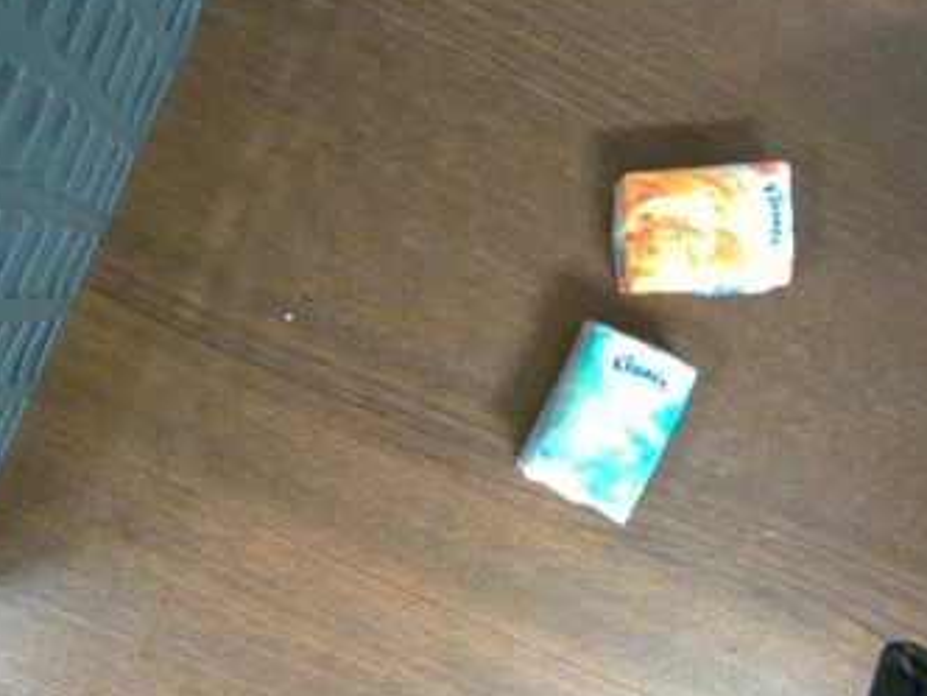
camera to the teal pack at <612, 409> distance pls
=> Its depth is about 15.4 in.
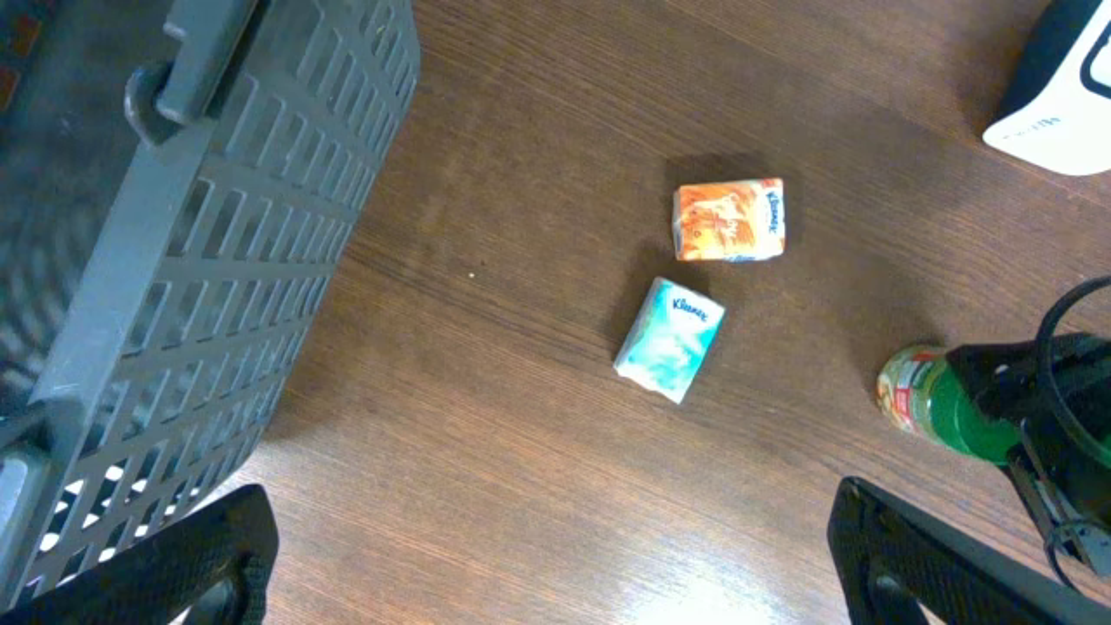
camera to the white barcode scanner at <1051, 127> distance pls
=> Its depth is about 15.0 in.
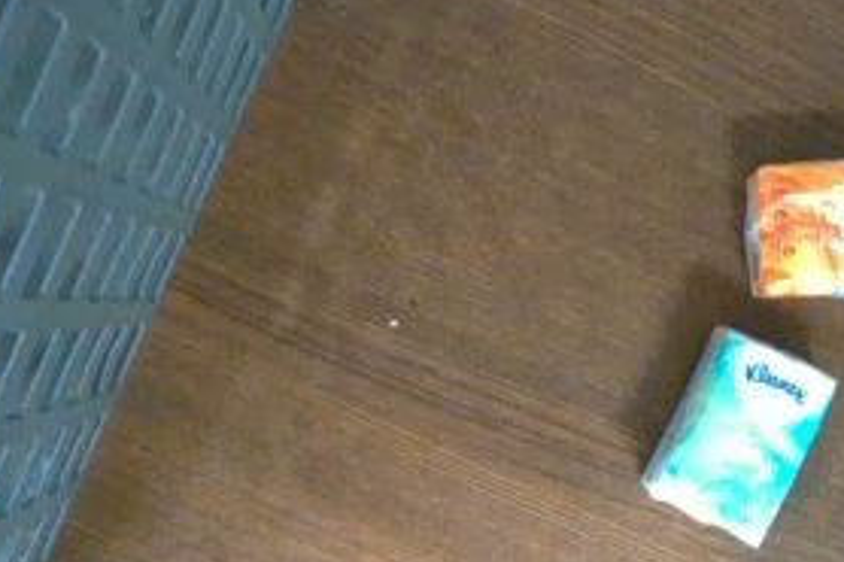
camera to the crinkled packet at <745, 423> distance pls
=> Its depth is about 15.3 in.
